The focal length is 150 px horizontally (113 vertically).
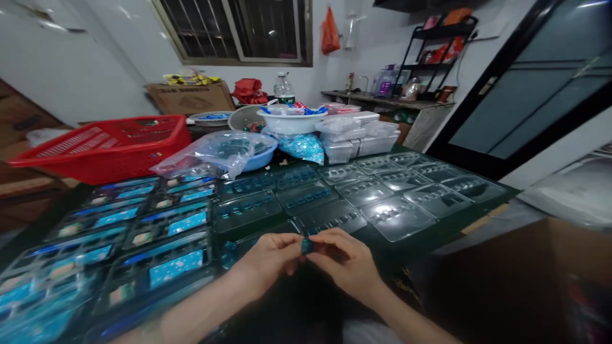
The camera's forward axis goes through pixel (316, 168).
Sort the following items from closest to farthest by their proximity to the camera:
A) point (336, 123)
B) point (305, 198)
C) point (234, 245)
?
point (234, 245) < point (305, 198) < point (336, 123)

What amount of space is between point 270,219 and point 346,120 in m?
0.52

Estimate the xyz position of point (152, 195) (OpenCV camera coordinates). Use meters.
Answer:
(-0.476, 0.105, 0.440)

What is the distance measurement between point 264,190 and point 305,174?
6.05 inches

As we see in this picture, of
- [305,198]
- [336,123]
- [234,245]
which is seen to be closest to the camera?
[234,245]

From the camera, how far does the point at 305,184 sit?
18.91 inches

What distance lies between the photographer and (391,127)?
2.076ft

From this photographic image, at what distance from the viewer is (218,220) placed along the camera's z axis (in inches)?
14.60

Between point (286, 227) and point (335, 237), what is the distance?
17.0 cm

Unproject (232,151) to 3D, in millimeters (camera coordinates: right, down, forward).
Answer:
(-232, -64, 423)

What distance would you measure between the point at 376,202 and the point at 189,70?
1424 millimetres

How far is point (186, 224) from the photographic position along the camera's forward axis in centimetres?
34.8

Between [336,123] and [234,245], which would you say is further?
[336,123]

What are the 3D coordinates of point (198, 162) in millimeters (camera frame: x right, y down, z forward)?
(-333, -24, 429)

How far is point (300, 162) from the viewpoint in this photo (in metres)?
0.60

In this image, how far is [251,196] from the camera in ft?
1.43

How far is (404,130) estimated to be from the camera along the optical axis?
1407 mm

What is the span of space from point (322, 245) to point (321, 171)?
0.35 meters

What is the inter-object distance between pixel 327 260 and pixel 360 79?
2.34 meters

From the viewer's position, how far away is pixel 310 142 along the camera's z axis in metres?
0.58

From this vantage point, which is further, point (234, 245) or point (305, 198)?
point (305, 198)

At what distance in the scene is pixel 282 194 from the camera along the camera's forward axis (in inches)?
17.25
